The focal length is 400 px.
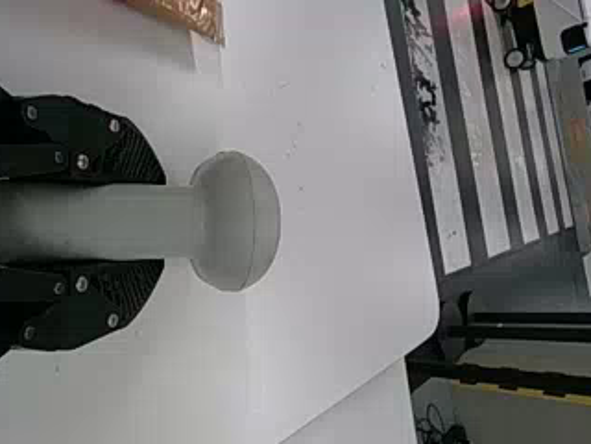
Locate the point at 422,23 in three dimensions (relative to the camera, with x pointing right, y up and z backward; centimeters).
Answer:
(80.1, 126.2, -253.8)

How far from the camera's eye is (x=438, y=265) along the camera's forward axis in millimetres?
2237

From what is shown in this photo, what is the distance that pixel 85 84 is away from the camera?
22.2cm

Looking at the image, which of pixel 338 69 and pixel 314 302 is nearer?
pixel 314 302

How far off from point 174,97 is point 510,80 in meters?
4.475

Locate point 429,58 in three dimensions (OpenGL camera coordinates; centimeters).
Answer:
(84.7, 103.8, -254.1)

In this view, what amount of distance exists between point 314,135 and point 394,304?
194 millimetres

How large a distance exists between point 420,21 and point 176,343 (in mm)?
2783

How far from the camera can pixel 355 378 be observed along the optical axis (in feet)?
1.177

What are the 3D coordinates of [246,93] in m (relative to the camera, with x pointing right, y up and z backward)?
(-0.038, 0.100, -0.311)

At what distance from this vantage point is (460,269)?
2.438 meters

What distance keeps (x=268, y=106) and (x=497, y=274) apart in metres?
3.022

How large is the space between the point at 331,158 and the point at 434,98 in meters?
2.404

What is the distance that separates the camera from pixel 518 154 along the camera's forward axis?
3.750 m

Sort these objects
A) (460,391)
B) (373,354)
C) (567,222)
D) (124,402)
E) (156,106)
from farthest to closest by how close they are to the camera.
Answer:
(567,222) → (460,391) → (373,354) → (156,106) → (124,402)

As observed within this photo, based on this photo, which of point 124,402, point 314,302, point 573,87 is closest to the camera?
point 124,402

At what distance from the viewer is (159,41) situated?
0.856 ft

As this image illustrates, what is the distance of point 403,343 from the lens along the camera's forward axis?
42.5cm

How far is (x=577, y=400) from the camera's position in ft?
5.752

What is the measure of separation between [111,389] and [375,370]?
251mm

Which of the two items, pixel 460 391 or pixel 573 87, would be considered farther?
pixel 573 87

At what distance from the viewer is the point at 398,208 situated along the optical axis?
45.5 centimetres

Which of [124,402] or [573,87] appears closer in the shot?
[124,402]
